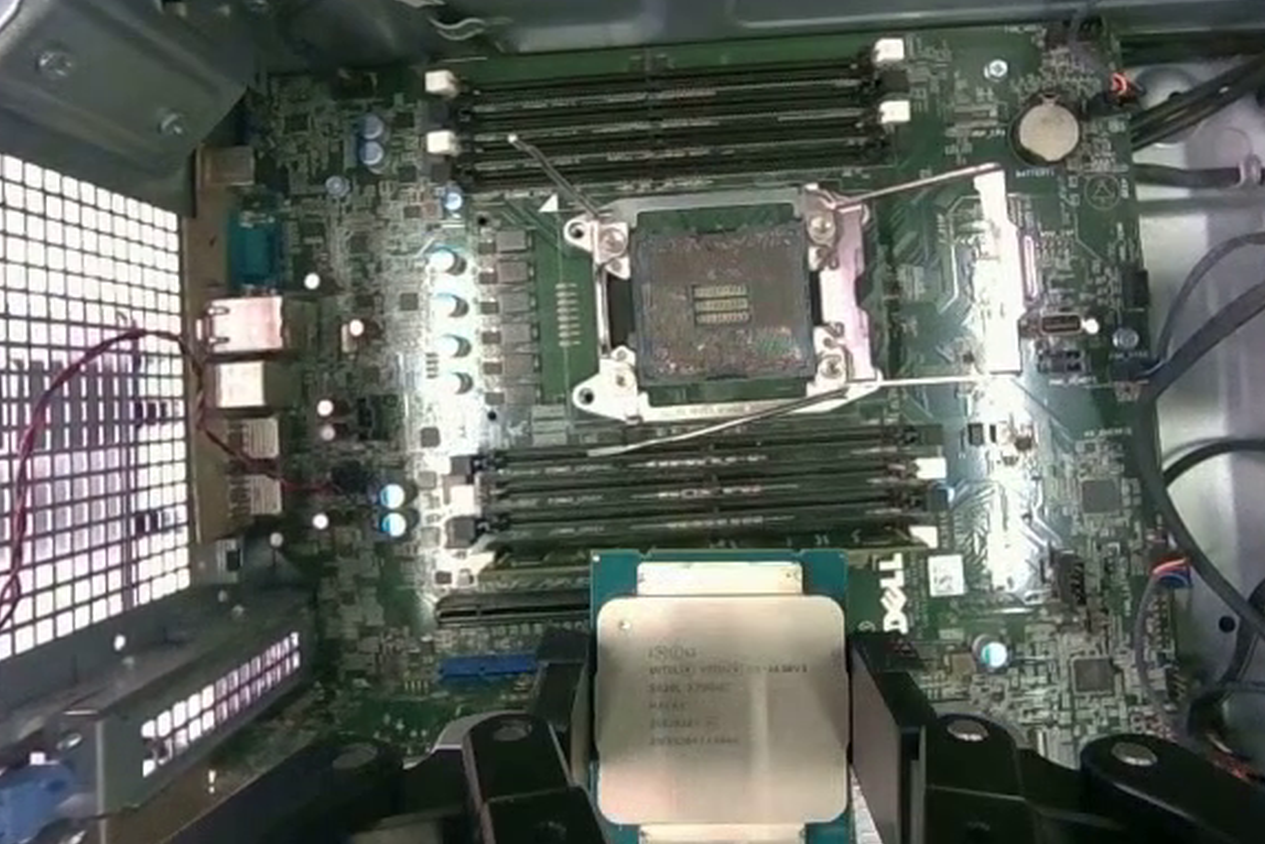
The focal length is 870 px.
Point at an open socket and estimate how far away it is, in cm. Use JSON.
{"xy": [717, 309], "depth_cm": 29.3}
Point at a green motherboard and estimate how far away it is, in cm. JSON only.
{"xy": [1006, 300], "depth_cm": 29.3}
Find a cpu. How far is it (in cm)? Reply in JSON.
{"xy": [719, 708], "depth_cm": 14.3}
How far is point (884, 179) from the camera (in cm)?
29.7
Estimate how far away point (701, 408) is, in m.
0.29
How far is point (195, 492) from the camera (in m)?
0.26
